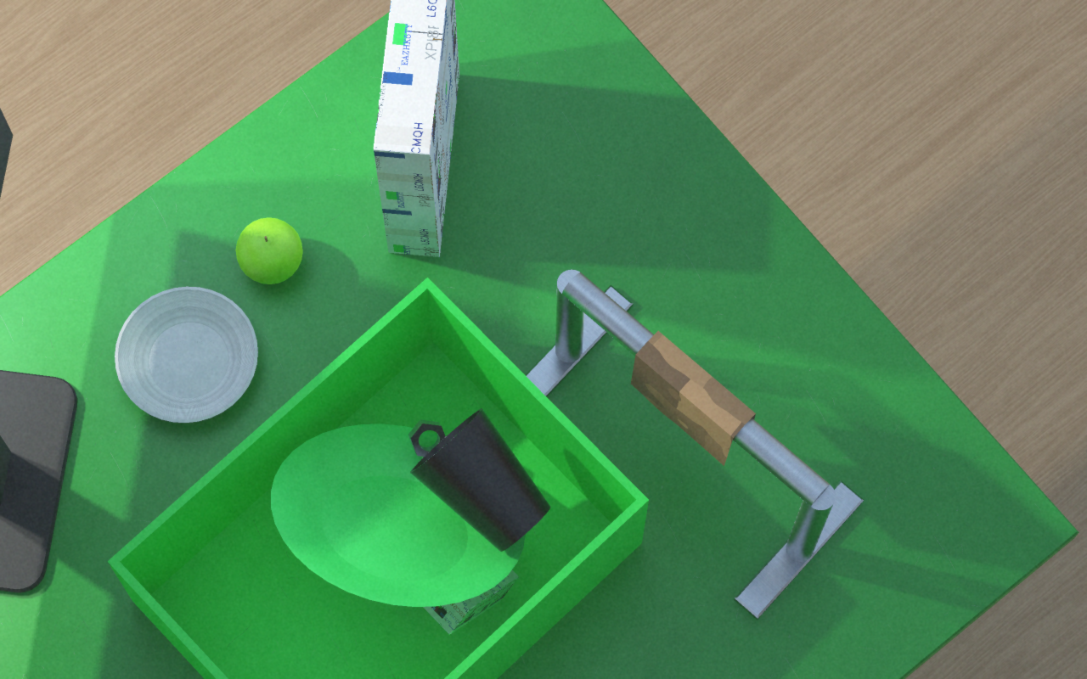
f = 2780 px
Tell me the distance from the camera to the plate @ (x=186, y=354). Roughly 2.78 metres from the viewpoint.
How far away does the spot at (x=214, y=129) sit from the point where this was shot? Approximately 3.86 metres.
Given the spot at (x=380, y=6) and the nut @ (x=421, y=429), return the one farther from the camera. Farther: the spot at (x=380, y=6)
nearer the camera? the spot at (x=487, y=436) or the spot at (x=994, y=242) The spot at (x=487, y=436) is the nearer one.
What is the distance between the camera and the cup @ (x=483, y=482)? 2.54 metres or so.
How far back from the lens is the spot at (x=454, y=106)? Maybe 2.84 metres.
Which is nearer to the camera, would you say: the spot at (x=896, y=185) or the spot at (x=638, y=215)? The spot at (x=638, y=215) is closer to the camera.
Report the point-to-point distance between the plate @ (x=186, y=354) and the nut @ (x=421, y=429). 0.28 metres or so.
